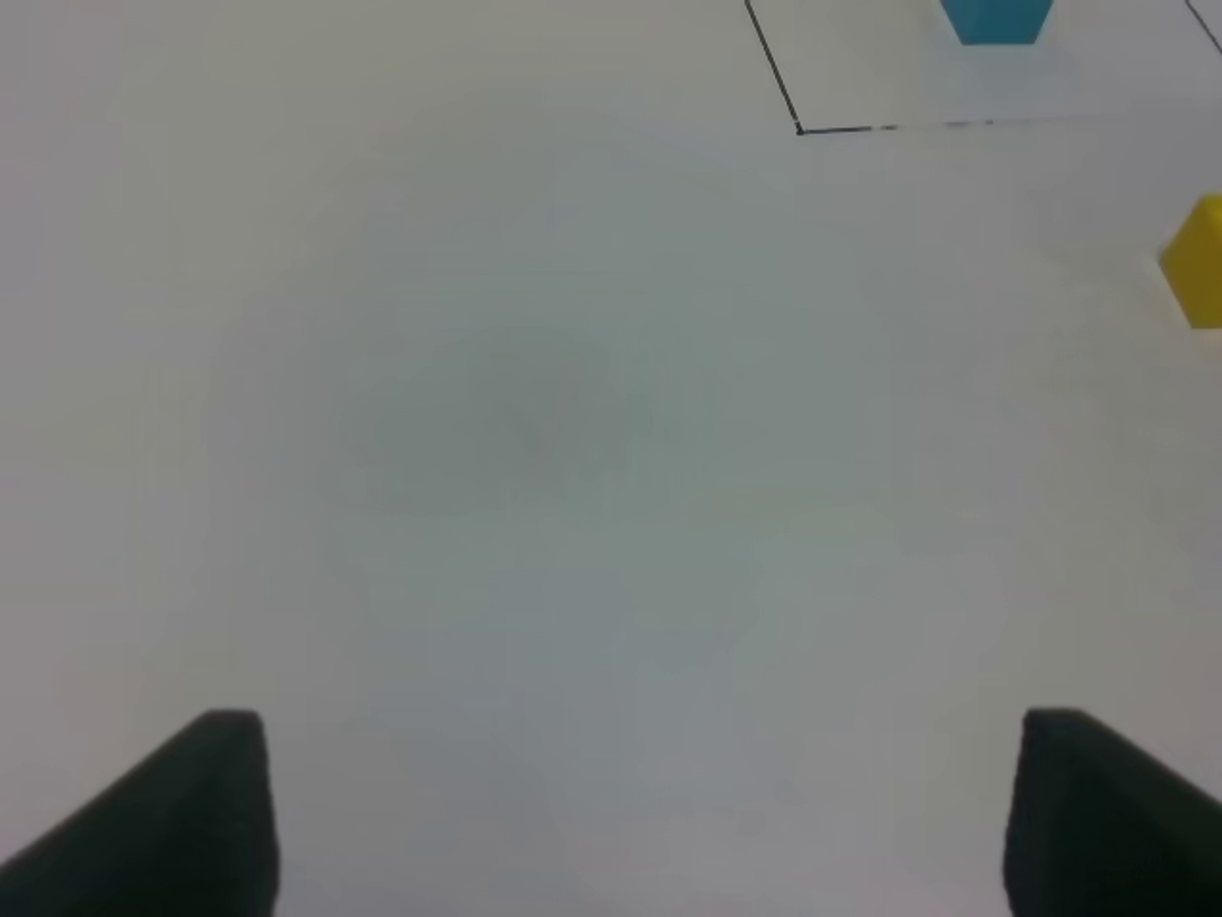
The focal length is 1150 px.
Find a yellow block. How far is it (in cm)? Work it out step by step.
Position in the image: (1194, 253)
Edges: (1191, 213), (1191, 325)
Size in the image = 325 - 213 = 112 px
Real size ≈ 4.5 cm
Depth = focal length · real size / size in the image = 1150 · 4.5 / 112 = 46.2 cm
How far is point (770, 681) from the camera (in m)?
0.38
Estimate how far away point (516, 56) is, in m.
0.54
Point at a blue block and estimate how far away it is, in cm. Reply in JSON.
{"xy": [995, 29], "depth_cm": 56.5}
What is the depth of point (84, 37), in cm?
52.2
